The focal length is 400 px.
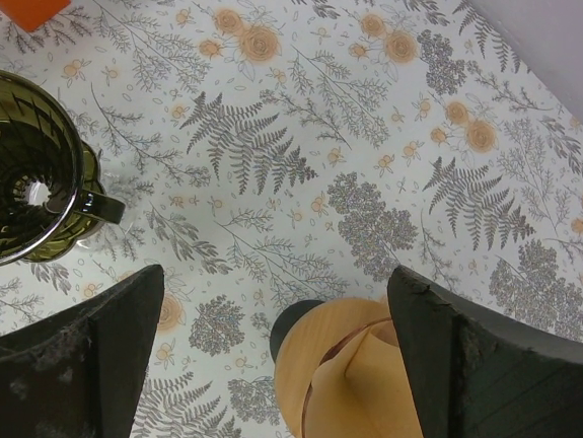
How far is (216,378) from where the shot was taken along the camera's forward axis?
41.0 centimetres

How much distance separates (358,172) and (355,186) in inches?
0.63

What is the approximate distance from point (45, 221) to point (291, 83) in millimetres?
303

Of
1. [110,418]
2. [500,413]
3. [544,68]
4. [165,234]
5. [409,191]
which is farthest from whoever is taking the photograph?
[544,68]

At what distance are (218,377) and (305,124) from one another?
0.961 feet

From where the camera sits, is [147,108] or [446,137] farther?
[446,137]

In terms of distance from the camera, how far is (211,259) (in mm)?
421

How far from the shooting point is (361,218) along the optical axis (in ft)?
1.501

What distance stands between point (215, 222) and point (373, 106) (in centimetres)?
22.9

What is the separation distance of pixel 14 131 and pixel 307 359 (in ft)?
0.802

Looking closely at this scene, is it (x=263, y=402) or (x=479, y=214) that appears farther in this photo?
(x=479, y=214)

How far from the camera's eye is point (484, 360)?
0.270 feet

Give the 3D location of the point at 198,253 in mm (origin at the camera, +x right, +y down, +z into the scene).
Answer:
(-99, 37, 419)

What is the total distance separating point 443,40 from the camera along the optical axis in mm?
500

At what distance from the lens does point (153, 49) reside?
429 millimetres

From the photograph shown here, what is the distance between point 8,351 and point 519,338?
101mm

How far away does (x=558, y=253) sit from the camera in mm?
504

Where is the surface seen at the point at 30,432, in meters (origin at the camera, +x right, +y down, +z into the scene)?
(-0.047, 0.038, 0.068)

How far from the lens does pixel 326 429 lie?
0.778 ft

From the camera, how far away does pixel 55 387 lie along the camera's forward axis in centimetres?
7.6

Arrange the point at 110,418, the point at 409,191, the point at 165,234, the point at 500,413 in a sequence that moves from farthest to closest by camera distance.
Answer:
the point at 409,191, the point at 165,234, the point at 110,418, the point at 500,413

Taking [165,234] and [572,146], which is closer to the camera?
[165,234]

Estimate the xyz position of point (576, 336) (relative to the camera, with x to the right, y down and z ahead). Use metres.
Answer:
(0.356, 0.147, 0.499)
